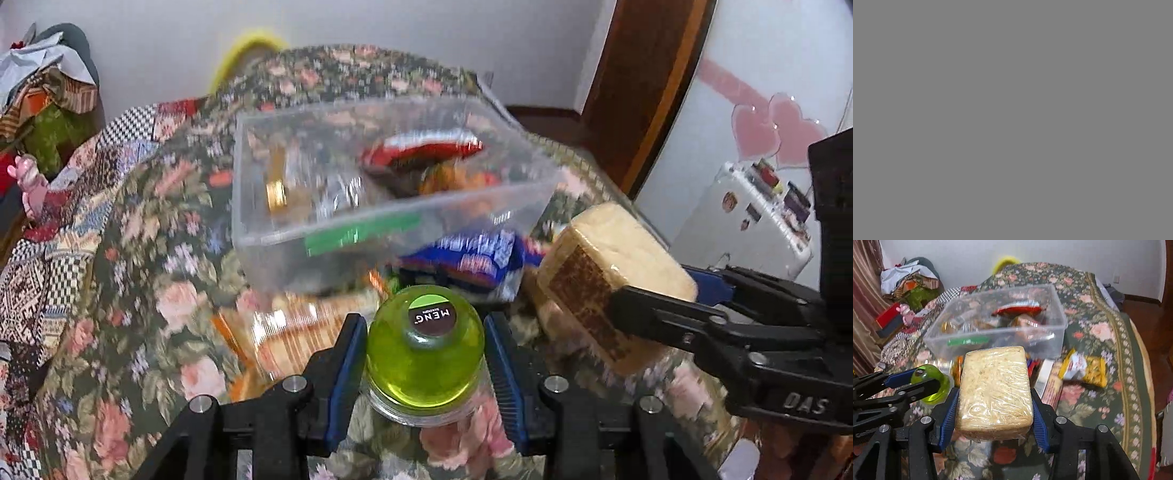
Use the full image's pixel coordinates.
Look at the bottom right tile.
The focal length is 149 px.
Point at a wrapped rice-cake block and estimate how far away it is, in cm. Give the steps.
Location: (994, 386)
Opposite edges: (959, 396), (1030, 391)
Apparent size = sqrt((1030 - 959)^2 + (396 - 391)^2) = 71 px
Physical size ≈ 5.2 cm
Depth = focal length * physical size / apparent size = 149 * 5.2 / 71 = 10.9 cm
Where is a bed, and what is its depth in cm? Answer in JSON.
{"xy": [1104, 331], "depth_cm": 22.7}
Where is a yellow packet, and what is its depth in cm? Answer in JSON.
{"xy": [1090, 372], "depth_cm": 18.2}
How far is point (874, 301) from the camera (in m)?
1.33
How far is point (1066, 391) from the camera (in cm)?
19.6
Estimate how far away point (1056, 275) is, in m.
0.57
